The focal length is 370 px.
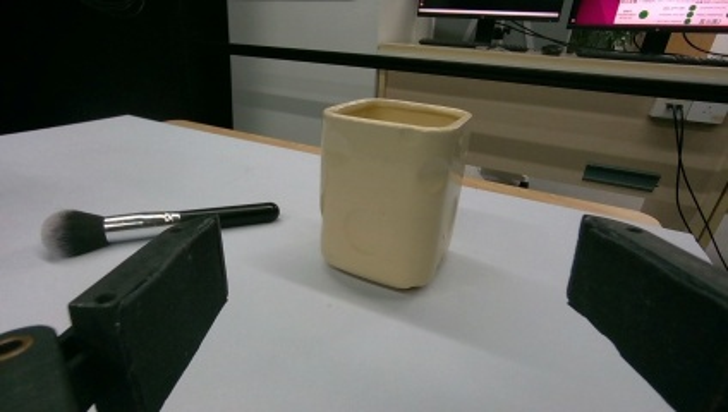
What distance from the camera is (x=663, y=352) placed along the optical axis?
69mm

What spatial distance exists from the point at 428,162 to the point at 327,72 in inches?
58.95

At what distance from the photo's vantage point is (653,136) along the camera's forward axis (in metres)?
1.155

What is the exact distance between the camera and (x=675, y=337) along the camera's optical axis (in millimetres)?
67

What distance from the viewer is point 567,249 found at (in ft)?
1.007

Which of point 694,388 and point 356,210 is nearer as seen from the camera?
point 694,388

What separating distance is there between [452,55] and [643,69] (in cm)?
54.0

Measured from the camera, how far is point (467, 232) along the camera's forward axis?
0.326 m

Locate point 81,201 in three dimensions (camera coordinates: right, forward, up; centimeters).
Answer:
(-25.7, 33.7, 0.3)

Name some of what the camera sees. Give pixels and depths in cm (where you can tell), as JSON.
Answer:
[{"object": "brush", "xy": [157, 225]}, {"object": "cup", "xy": [392, 191], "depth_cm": 21.2}]

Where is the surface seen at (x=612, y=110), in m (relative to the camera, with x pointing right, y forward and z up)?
(0.793, 1.181, 0.302)

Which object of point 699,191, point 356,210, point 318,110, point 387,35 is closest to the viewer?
point 356,210

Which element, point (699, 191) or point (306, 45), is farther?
point (306, 45)

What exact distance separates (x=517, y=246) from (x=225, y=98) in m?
1.588

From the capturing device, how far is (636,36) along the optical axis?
142.2 cm

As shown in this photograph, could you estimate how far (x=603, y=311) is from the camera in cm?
8.3

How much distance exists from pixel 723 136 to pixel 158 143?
143.2 cm

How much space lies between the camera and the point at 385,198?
0.706 ft
